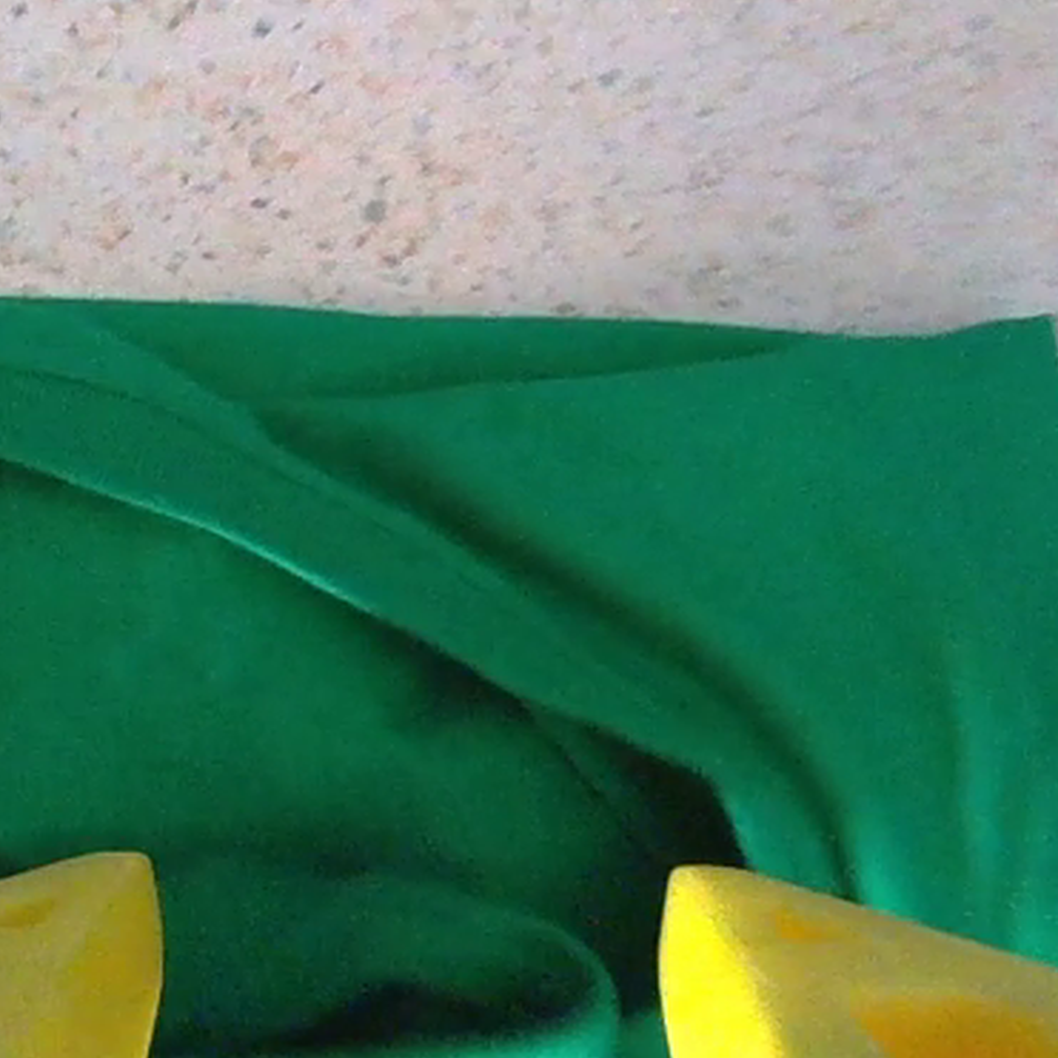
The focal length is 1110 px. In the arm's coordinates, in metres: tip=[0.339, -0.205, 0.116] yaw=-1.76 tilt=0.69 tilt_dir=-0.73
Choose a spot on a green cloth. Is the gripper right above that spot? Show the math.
Green cloth: at (434, 631)
Where the gripper would land: (223, 807)
Error right in the image: about 0.028 m
Error up in the image: about 0.025 m
Image right, in the arm's axes = (cos(yaw), sin(yaw)) = (cos(-1.76), sin(-1.76)) = (-0.188, -0.982)
Image up, in the arm's axes = (-sin(yaw), cos(yaw)) = (0.982, -0.188)
Move = error right * image right + error up * image up = 0.028 * (-0.188, -0.982) + 0.025 * (0.982, -0.188) = (0.019, -0.032) m
Target = tip + move = (0.339, -0.205) + (0.019, -0.032) = (0.358, -0.237) m
Length of the move = sqrt(0.019^2 + (-0.032)^2) = 0.037 m
Lined up (within 0.02 m)? 0.037 >= 0.02, so no
